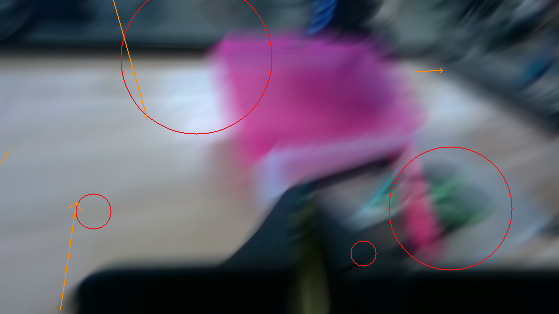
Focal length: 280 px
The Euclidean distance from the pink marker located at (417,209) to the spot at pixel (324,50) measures 21.3 centimeters.
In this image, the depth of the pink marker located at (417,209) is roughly 21.8 centimeters.
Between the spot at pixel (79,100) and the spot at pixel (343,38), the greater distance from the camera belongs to the spot at pixel (343,38).
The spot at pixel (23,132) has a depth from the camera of 23.3 centimeters.
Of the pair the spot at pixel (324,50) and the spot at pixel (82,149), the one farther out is the spot at pixel (324,50).
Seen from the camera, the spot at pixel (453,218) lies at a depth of 24.4 centimeters.
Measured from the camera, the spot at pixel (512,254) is 24.8 centimeters away.
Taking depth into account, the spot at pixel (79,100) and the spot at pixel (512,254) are 43.0 centimeters apart.
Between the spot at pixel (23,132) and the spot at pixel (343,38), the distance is 37.3 centimeters.
